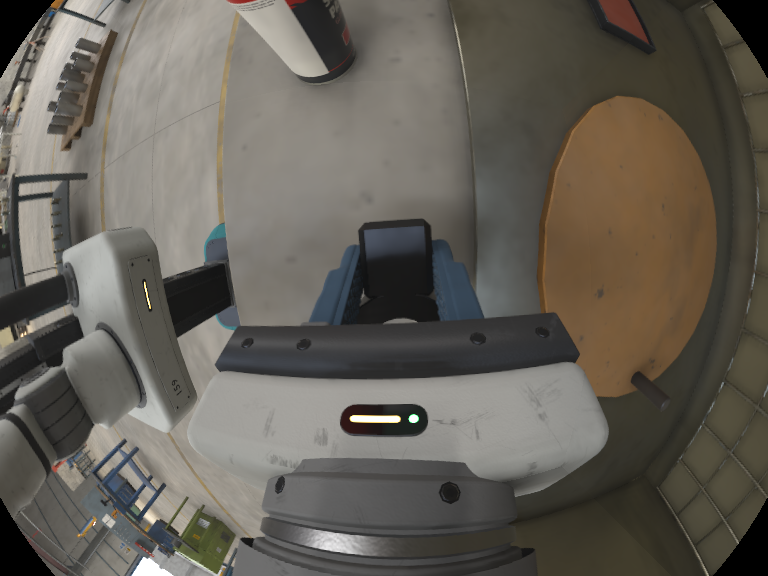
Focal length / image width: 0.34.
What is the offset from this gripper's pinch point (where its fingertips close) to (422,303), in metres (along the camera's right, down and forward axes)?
(0.013, 0.029, -0.016)

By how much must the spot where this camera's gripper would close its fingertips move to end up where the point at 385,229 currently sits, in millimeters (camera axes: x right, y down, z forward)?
(-8, -11, -25)

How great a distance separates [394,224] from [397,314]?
5.0 centimetres

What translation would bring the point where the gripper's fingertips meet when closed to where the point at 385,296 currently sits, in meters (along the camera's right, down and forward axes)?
(-0.008, 0.025, -0.015)

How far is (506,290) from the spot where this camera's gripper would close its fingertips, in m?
0.12

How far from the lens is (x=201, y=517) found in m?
2.12

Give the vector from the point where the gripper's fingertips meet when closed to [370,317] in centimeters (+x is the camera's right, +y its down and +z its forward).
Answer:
(-1.6, 3.7, -1.1)

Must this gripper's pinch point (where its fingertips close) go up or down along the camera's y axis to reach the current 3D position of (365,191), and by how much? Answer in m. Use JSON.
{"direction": "up", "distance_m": 0.065}

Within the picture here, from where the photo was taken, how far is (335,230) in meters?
0.23

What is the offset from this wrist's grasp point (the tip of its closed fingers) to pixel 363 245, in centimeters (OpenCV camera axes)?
(-2.0, -0.3, -2.1)

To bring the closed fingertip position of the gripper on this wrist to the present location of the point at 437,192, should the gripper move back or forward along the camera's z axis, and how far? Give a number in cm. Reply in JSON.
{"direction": "forward", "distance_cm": 5.4}

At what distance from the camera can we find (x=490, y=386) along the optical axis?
0.06m

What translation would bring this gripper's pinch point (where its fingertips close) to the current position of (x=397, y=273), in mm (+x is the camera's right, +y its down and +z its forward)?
(-1, 12, -19)

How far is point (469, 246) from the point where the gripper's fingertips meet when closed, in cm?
9.5

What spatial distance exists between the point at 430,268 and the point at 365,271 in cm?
3.6

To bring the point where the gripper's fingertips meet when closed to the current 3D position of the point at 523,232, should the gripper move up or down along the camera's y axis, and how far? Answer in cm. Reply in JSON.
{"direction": "up", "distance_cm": 2.9}

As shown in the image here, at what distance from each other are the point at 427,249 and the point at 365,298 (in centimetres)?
4.9

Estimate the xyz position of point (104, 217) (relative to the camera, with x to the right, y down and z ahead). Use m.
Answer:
(-2.106, -0.531, 1.123)

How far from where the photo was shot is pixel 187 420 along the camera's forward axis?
1511 mm

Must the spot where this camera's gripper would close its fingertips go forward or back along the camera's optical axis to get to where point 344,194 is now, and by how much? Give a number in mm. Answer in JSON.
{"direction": "forward", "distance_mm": 60}
